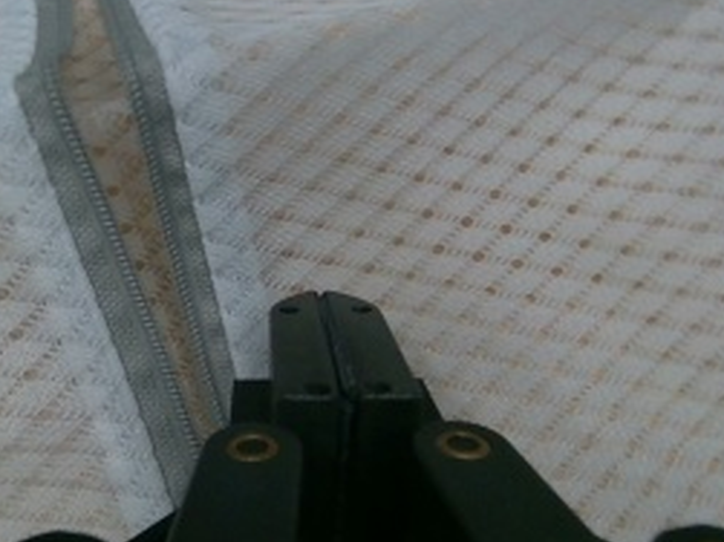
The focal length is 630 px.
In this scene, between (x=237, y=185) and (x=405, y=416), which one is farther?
(x=237, y=185)

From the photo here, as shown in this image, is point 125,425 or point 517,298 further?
point 517,298

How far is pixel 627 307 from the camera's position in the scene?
0.497 ft

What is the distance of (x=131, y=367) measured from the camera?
11.3 cm

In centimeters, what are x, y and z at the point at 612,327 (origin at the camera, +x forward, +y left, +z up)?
(14.8, -5.5, -1.3)

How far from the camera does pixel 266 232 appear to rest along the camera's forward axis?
0.13m

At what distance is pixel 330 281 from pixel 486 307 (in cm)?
3.3

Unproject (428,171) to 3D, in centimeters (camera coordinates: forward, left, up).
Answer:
(14.3, -1.4, 2.2)

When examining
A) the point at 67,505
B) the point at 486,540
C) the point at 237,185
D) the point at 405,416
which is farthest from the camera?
the point at 237,185

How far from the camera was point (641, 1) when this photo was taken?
0.555ft

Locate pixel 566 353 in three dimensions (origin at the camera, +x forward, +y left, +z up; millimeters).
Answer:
(140, -43, -18)

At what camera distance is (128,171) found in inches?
4.73

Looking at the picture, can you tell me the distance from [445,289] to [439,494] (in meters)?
0.07

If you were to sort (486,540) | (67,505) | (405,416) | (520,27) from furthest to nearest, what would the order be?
(520,27), (67,505), (405,416), (486,540)

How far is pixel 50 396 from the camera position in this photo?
0.11 meters

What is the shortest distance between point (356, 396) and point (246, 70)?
77mm

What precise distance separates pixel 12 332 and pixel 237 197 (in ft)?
0.17

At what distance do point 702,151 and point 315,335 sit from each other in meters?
0.13

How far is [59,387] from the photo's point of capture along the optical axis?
108 mm

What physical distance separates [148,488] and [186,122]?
7.0cm

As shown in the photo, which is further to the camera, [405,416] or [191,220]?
[191,220]

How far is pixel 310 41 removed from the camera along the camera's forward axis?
13.2 cm

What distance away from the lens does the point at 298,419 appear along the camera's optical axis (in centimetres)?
7.5
